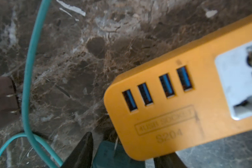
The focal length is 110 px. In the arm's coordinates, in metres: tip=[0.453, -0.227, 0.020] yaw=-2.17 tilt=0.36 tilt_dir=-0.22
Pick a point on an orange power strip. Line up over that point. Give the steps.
Orange power strip: at (197, 96)
Spot straight below the gripper: (122, 134)
Gap right in the picture ~ 0.044 m
Gap up in the picture ~ 0.044 m
Picture right, in the arm's axes = (cos(yaw), sin(yaw)) = (cos(-2.17), sin(-2.17)) = (-0.564, -0.826)
Picture up, in the arm's axes = (-sin(yaw), cos(yaw)) = (0.826, -0.564)
Move = gap right * picture right + gap up * picture up = 0.044 * (-0.564, -0.826) + 0.044 * (0.826, -0.564) = (0.012, -0.061) m
Goal = tip + move = (0.453, -0.227) + (0.012, -0.061) = (0.465, -0.288) m
Distance to move = sqrt(0.012**2 + (-0.061)**2) = 0.062 m
Lined up to begin with (within 0.02 m)? 0.062 >= 0.02, so no
